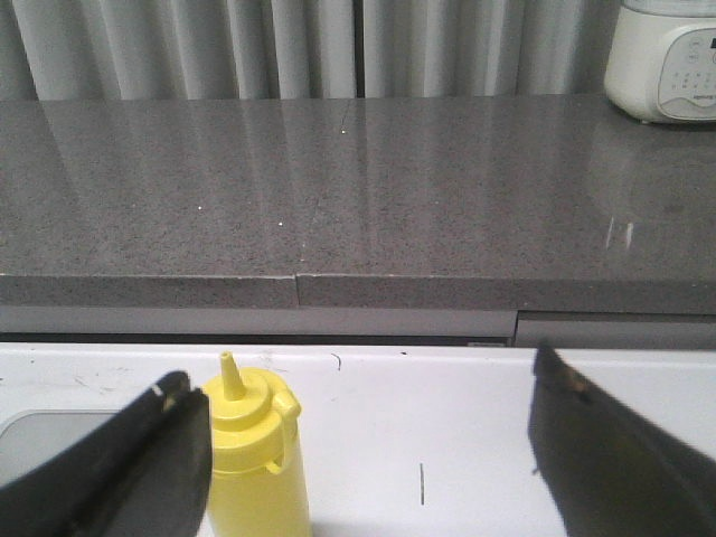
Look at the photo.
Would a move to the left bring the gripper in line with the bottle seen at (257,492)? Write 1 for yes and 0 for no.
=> 1
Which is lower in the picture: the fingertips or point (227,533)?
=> point (227,533)
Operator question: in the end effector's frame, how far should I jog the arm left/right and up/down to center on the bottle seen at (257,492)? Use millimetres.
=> left: 58mm / down: 161mm
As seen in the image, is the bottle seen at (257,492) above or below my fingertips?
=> below
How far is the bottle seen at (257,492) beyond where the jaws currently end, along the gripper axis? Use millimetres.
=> 144mm
